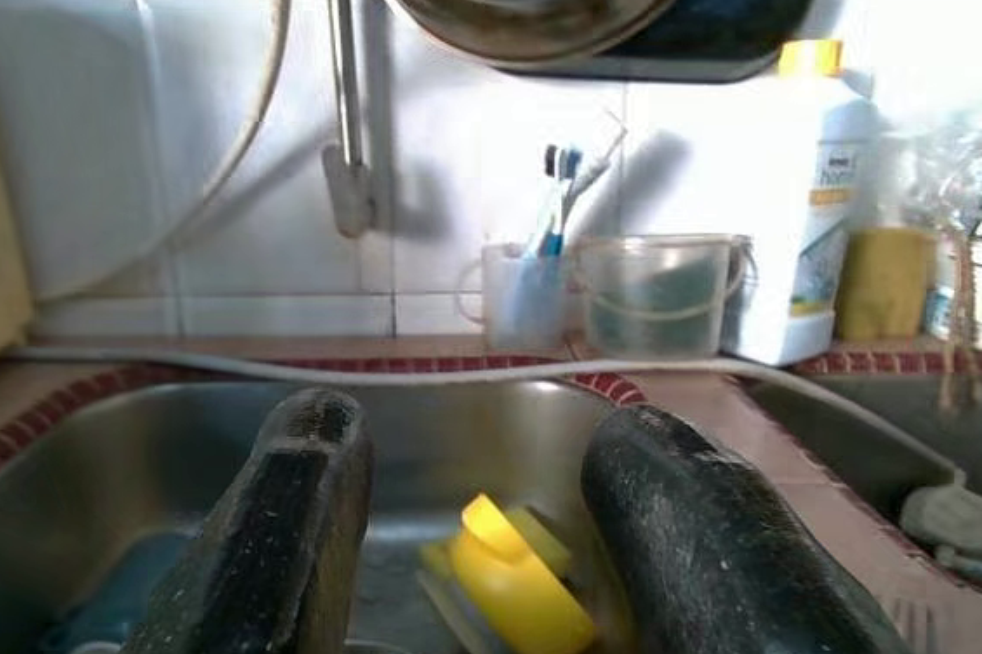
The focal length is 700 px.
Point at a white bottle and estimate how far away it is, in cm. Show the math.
Pixel: (779, 320)
Endpoints: (777, 363), (827, 40)
Span in the image = sqrt((827 - 777)^2 + (363 - 40)^2) = 327 px
Real span: about 22.5 cm
Distance from the camera = focal length * real span / span in the image = 700 * 22.5 / 327 = 48.2 cm
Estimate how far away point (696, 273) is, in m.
0.491
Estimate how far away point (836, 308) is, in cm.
58.6
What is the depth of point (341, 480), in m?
0.078
